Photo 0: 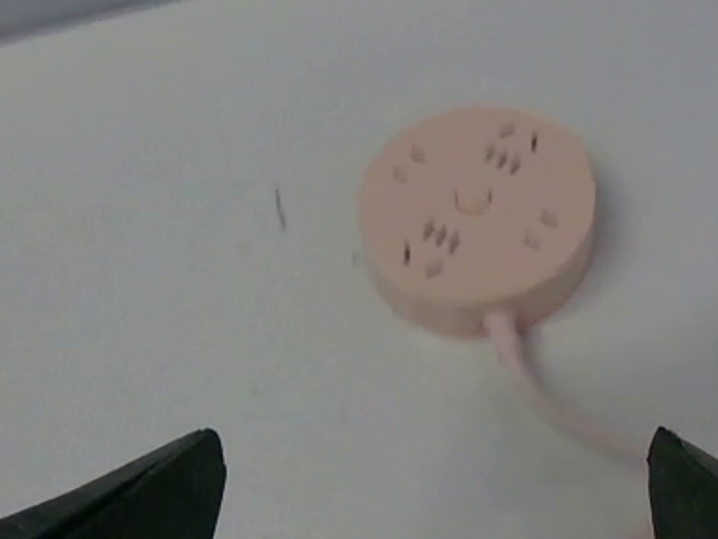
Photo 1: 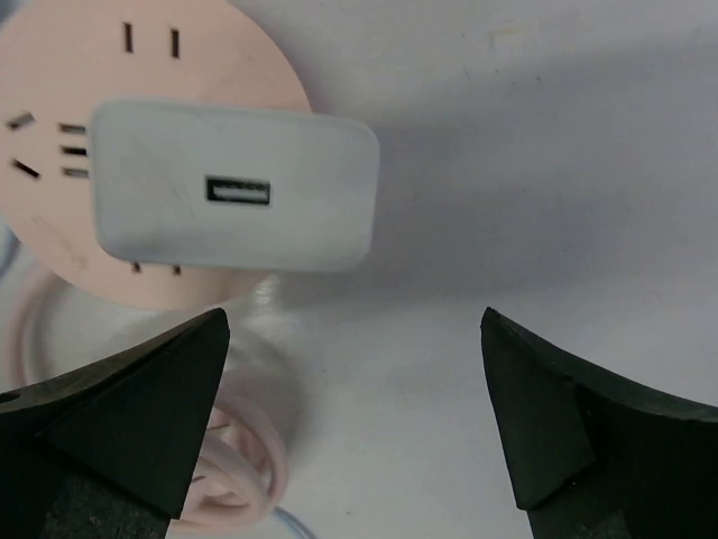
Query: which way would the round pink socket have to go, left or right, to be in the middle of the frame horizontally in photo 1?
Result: Right
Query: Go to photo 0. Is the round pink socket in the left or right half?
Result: Right
